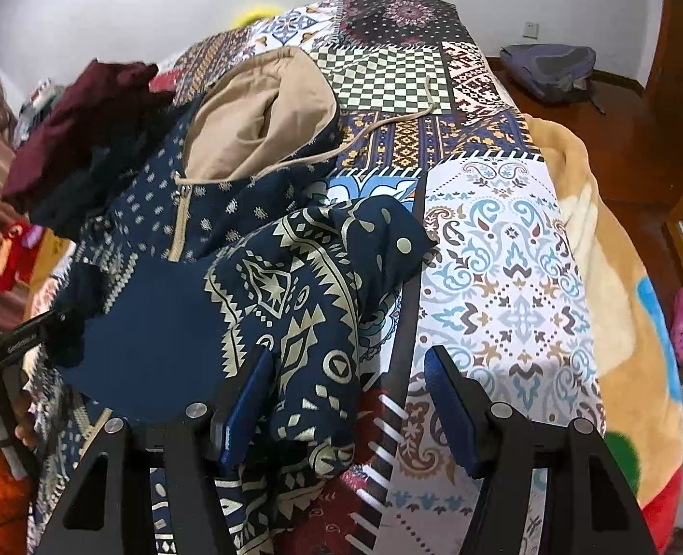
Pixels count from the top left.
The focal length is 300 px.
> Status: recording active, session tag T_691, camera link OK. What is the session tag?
The session tag is T_691.
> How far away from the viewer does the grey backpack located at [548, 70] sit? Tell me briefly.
About 29.6 inches.
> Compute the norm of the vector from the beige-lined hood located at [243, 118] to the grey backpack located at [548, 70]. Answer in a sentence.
I'd say 48.7 inches.
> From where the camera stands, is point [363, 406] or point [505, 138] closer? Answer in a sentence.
Point [363, 406] sits closer.
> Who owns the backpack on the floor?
I can't tell who owns the backpack from the photo.
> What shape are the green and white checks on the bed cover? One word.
Square
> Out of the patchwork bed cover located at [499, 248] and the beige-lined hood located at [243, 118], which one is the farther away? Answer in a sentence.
The beige-lined hood is deeper.
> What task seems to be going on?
Someone seems to be handling or folding clothes on a bed using grippers.
